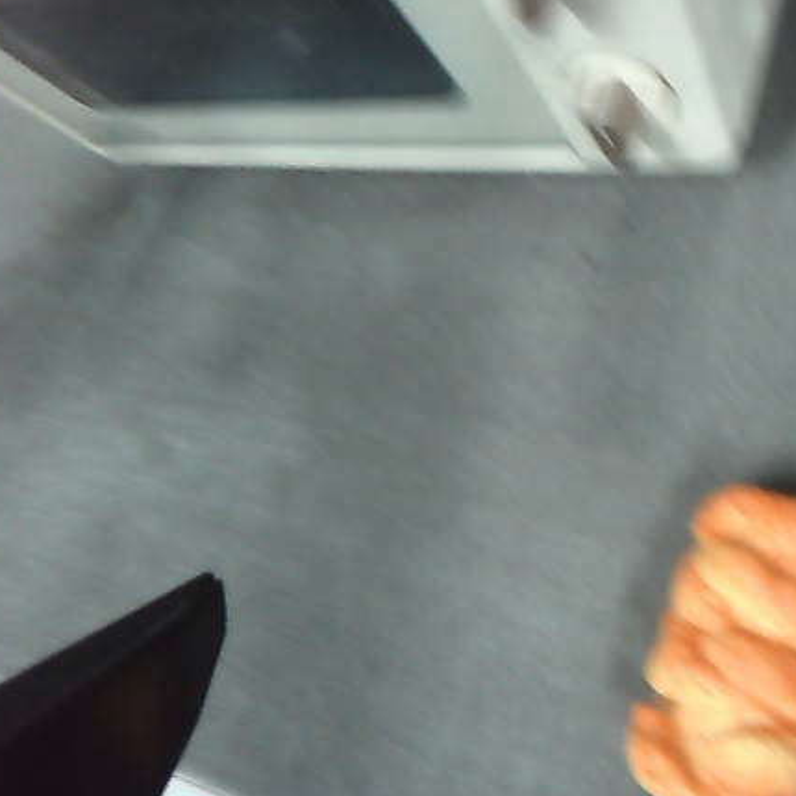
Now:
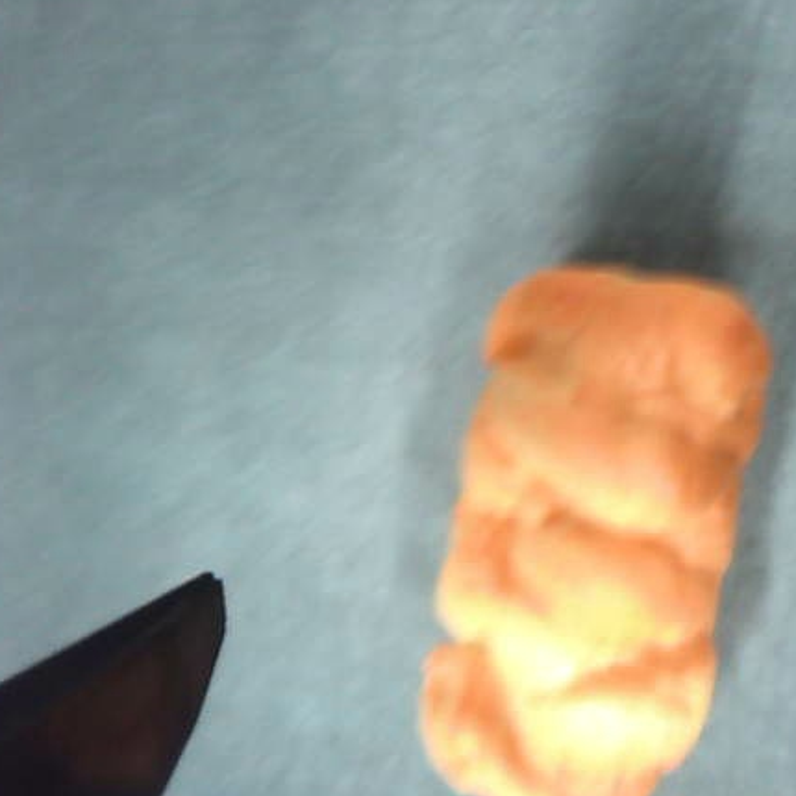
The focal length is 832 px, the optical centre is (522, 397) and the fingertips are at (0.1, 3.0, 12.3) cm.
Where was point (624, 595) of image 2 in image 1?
[772, 675]
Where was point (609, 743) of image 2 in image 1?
[752, 768]
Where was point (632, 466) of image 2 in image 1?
[782, 599]
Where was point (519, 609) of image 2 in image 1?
[704, 677]
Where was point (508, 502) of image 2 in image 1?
[703, 614]
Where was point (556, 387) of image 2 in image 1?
[737, 548]
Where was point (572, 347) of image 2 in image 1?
[749, 526]
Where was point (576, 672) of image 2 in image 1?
[733, 724]
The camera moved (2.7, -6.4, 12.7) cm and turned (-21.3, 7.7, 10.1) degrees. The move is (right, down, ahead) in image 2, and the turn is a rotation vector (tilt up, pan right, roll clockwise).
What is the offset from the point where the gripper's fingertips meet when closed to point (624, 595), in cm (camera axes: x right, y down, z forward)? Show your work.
Same point in image 1: (772, 675)
Lens distortion: small
Corrected for the turn = (772, 675) rotated by (21.3, -7.7, -10.1) degrees = (661, 319)
Parallax in y = 319 - 595 = -276 px
Pixels from centre = 319 - 397 = -78 px
Depth = (focal length × move down - pixels from centre × move ahead) / parallax = (832 × (-6.4) - (-78) × 12.7) / (-276) = (-5324.8 - (-990.6)) / (-276) = -4334.2 / (-276) = 15.7 cm
Right of the camera = (x - centre x) × depth / focal length = (624 - 522) × 15.7 / 832 = 1.9 cm
Down from the camera = (y - centre y) × depth / focal length = (595 - 397) × 15.7 / 832 = 3.7 cm
From the fingertips = (right, down, depth) - fingertips = (1.9, 3.7, 15.7) - (0.1, 3.0, 12.3) = (1.8, 0.7, 3.4) cm
Is that point where the fingertips would close? no
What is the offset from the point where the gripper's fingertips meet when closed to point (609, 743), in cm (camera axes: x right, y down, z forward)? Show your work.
Same point in image 1: (752, 768)
Lens distortion: small
Corrected for the turn = (752, 768) rotated by (21.3, -7.7, -10.1) degrees = (651, 402)
Parallax in y = 402 - 743 = -341 px
Pixels from centre = 402 - 397 = 5 px
Depth = (focal length × move down - pixels from centre × move ahead) / parallax = (832 × (-6.4) - 5 × 12.7) / (-341) = (-5324.8 - 63.5) / (-341) = -5388.3 / (-341) = 15.8 cm
Right of the camera = (x - centre x) × depth / focal length = (609 - 522) × 15.8 / 832 = 1.7 cm
Down from the camera = (y - centre y) × depth / focal length = (743 - 397) × 15.8 / 832 = 6.6 cm
From the fingertips = (right, down, depth) - fingertips = (1.7, 6.6, 15.8) - (0.1, 3.0, 12.3) = (1.6, 3.6, 3.5) cm
Is that point where the fingertips would close? no
